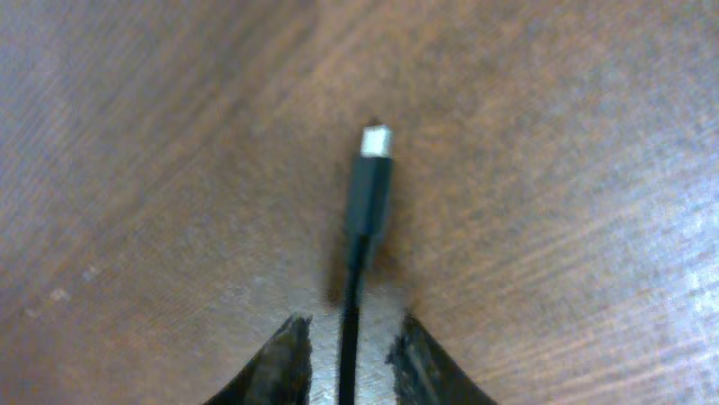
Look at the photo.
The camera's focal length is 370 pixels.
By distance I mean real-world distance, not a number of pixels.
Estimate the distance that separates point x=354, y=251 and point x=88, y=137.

0.101m.

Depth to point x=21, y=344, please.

0.164m.

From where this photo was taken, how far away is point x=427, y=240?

0.094m.

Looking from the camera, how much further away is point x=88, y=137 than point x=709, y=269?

0.048m.

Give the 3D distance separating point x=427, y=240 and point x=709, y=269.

0.059m.

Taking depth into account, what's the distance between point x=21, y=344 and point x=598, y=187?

0.231m.

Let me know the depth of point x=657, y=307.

0.081m.

